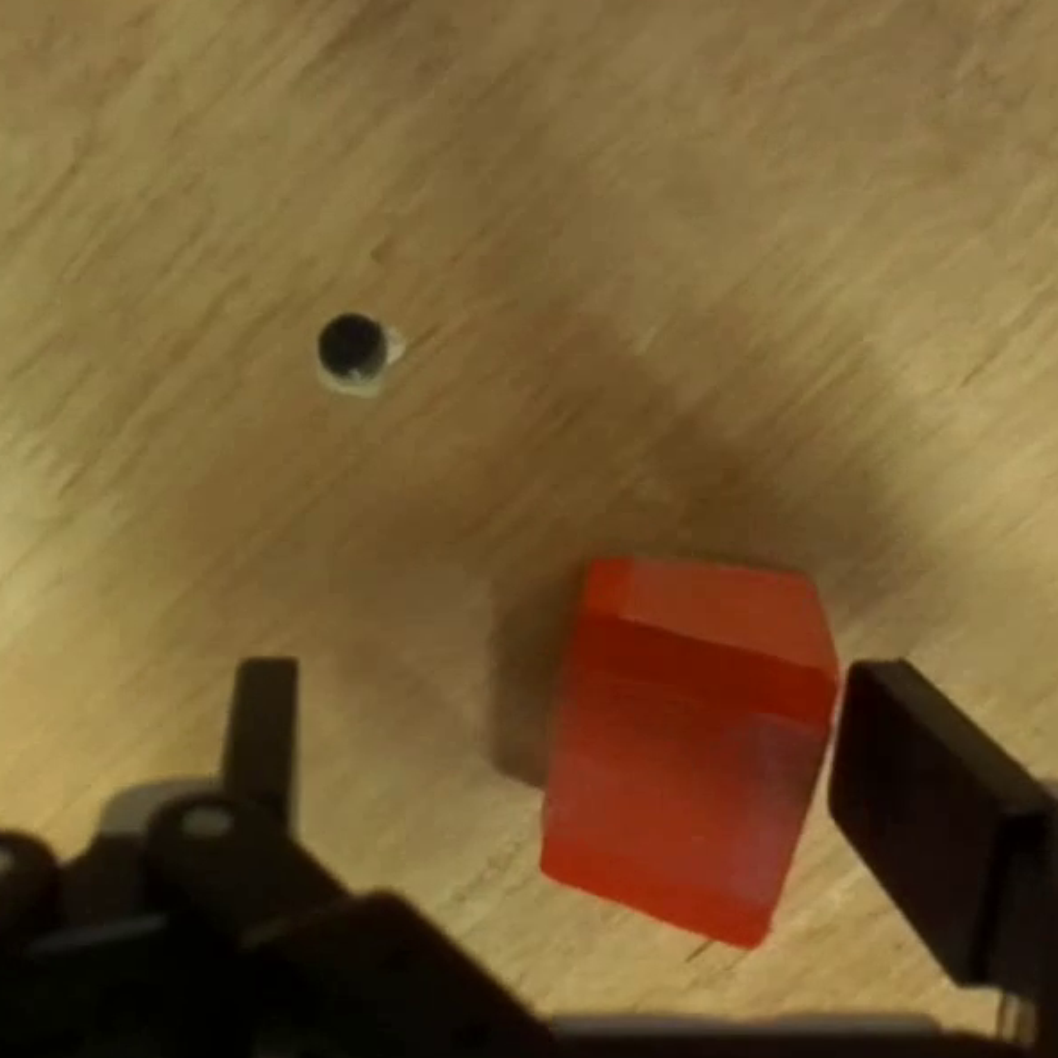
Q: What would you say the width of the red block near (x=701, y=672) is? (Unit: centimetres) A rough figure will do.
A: 3 cm
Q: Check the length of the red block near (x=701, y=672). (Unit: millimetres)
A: 49 mm
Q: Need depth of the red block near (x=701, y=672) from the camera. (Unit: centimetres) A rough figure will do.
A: 16 cm
